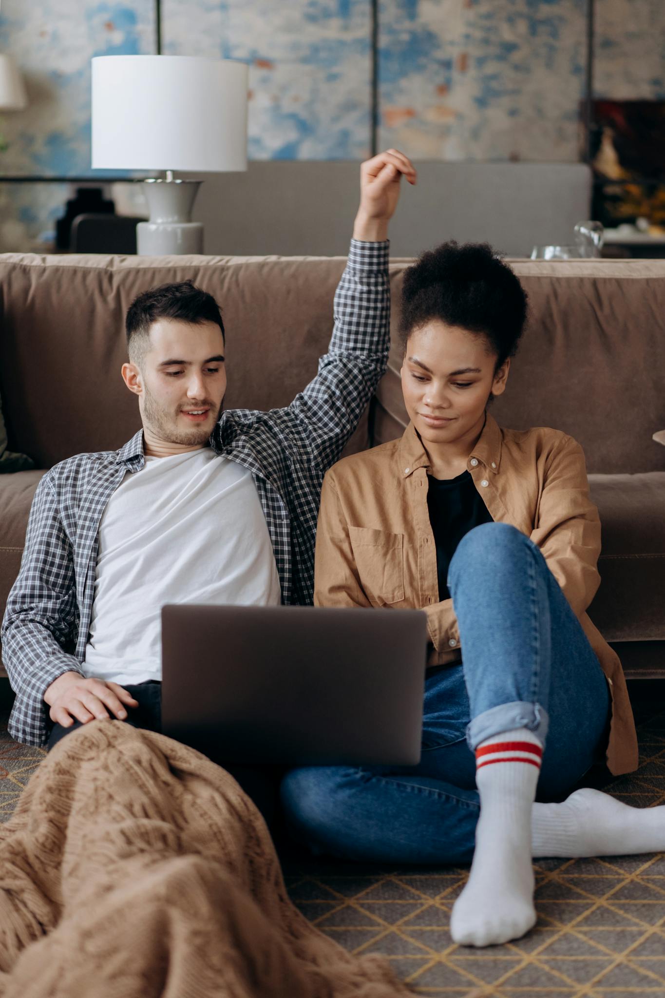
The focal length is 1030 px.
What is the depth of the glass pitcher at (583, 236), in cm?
357.0
